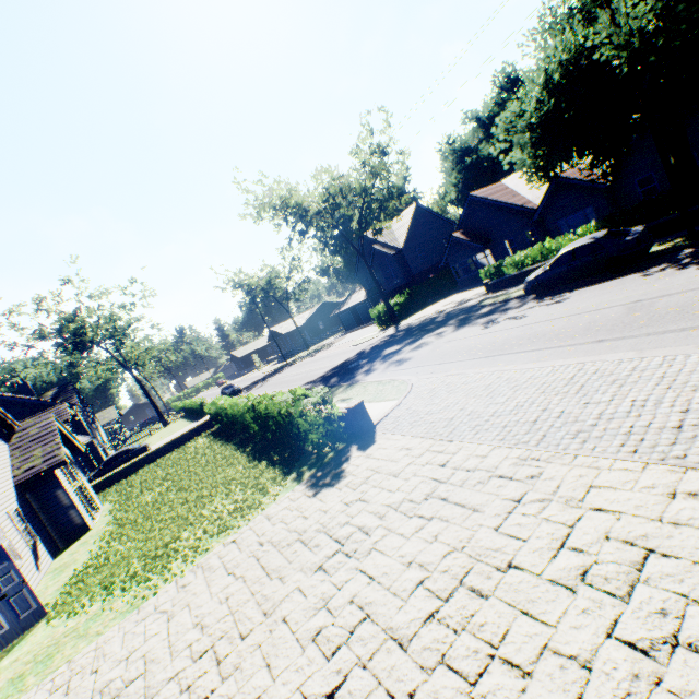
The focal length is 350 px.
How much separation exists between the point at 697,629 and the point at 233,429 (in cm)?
2122

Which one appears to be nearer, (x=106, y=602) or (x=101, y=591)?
(x=106, y=602)

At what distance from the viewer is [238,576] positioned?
6594 mm

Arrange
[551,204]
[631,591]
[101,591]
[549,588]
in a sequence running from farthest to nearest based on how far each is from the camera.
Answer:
1. [551,204]
2. [101,591]
3. [549,588]
4. [631,591]

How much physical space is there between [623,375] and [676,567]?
14.1 ft

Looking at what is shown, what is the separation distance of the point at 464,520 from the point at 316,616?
8.12 feet

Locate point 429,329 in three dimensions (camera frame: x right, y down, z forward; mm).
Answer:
(5071, -1276, 22078)

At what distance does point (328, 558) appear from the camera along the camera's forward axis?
19.1 feet

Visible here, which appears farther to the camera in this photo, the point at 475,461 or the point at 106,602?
the point at 106,602

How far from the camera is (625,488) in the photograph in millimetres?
4387

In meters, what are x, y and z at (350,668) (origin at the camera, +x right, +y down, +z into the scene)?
(0.01, 3.55, 3.89)

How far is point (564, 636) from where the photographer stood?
322 cm

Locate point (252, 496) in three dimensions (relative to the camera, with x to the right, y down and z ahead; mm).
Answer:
(-2744, 4170, 9922)

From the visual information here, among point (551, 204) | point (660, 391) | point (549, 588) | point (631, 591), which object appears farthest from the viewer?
point (551, 204)

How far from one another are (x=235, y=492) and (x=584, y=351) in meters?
10.5

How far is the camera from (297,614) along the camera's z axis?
500 centimetres

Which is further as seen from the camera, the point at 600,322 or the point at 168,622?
the point at 600,322

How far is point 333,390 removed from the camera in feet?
59.0

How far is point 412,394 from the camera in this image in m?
11.5

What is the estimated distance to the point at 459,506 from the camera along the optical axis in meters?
5.52

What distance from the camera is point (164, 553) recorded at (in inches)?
358

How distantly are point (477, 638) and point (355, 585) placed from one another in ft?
6.34

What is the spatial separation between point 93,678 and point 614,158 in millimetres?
25519
